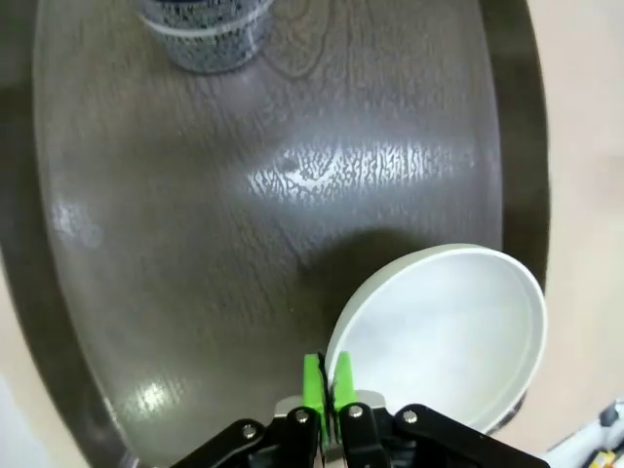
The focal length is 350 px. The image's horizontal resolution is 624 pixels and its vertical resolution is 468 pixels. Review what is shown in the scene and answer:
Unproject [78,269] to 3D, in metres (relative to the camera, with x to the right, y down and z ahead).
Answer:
(-0.113, 0.015, 0.146)

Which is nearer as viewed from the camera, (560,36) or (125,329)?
(125,329)

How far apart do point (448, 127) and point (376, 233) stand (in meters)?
0.069

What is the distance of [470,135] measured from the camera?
17.4 centimetres

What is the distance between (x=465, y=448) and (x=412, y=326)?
8.8cm

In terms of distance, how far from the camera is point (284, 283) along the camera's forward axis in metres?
0.169

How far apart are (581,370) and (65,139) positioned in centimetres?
42.6

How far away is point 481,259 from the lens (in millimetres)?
141

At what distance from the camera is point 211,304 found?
0.163 meters

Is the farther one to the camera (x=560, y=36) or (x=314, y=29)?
(x=560, y=36)

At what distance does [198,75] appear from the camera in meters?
0.141

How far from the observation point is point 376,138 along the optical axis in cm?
16.4

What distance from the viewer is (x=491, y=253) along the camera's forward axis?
12.7 centimetres

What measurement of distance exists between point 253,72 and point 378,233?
3.84 inches

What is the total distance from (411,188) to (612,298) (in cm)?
25.6

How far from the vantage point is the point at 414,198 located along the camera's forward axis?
17.4 centimetres

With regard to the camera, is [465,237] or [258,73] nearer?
[258,73]

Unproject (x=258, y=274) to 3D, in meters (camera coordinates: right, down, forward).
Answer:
(-0.025, 0.017, 0.165)

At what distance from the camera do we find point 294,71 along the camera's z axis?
15.0 centimetres

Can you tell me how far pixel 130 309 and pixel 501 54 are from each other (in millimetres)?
243

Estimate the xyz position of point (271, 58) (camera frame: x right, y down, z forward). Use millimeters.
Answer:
(-18, -82, 146)
